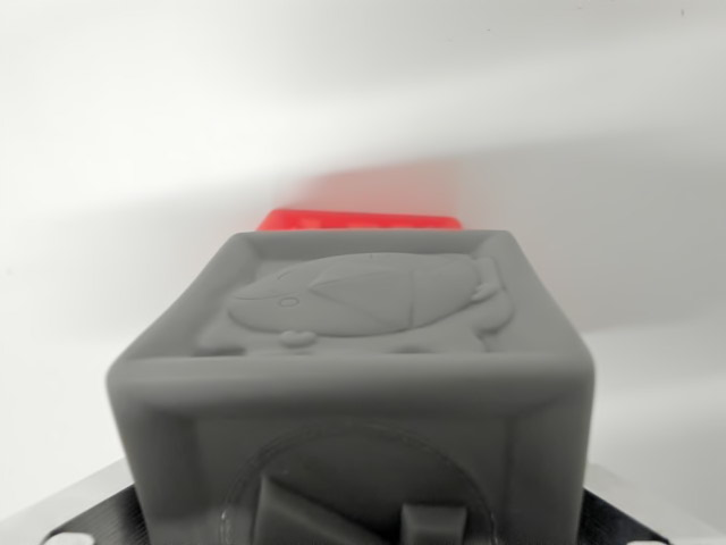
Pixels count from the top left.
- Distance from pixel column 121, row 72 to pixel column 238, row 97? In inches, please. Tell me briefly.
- The distance is about 1.2 inches.
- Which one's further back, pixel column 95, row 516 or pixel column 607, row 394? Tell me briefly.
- I think pixel column 607, row 394.
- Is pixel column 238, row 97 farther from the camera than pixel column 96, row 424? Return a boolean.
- false
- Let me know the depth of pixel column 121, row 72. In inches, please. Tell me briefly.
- 6.0 inches, roughly.
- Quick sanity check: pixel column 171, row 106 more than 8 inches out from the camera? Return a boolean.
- false
